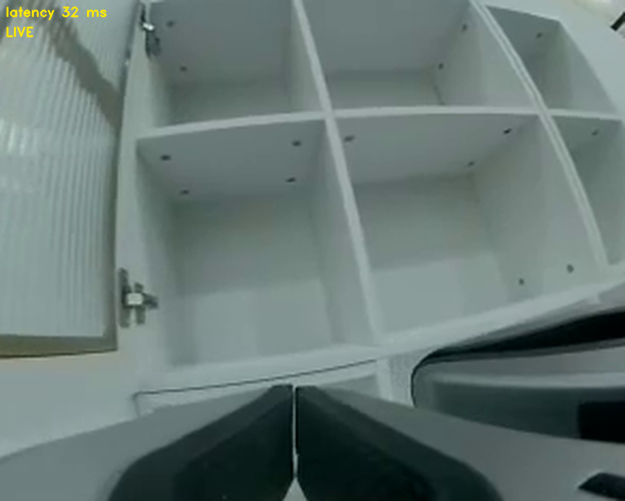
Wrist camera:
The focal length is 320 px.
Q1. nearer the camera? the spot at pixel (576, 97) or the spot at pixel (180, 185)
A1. The spot at pixel (180, 185)

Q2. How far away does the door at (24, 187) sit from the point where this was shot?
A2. 17.2 cm

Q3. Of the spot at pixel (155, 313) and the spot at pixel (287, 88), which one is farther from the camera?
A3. The spot at pixel (287, 88)

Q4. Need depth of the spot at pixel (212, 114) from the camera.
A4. 65.6 cm

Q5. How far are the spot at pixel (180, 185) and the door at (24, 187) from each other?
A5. 35.7 cm

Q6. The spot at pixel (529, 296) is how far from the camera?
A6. 57.8 cm

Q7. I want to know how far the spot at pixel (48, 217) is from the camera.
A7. 19.8 cm

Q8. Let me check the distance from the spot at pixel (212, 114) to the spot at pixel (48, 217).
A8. 53.6 cm

